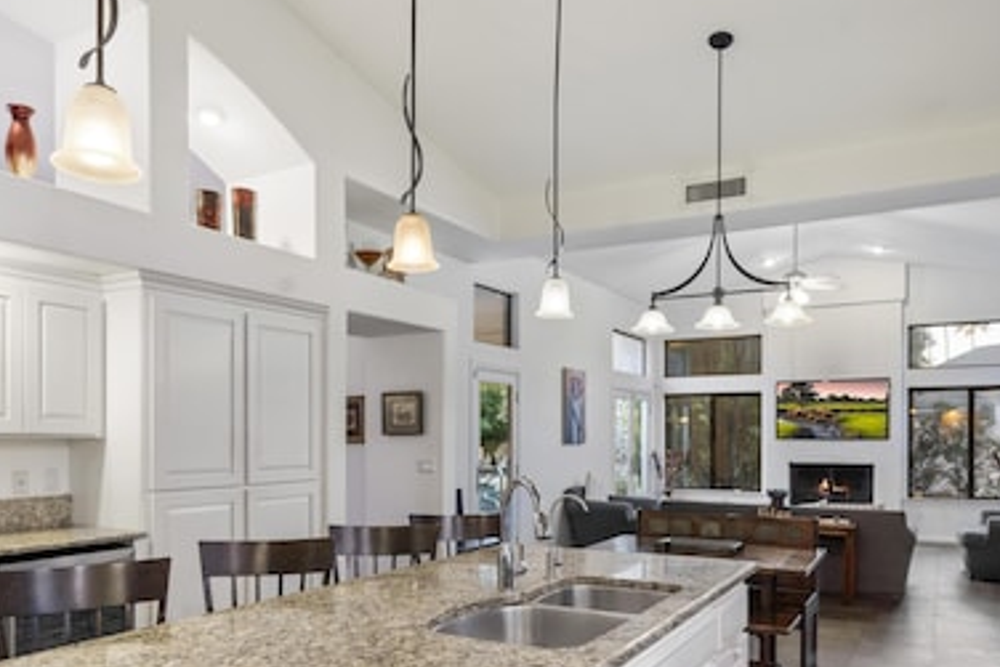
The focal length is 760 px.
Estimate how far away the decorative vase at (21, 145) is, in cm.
327.7
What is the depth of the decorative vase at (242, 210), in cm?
429.7
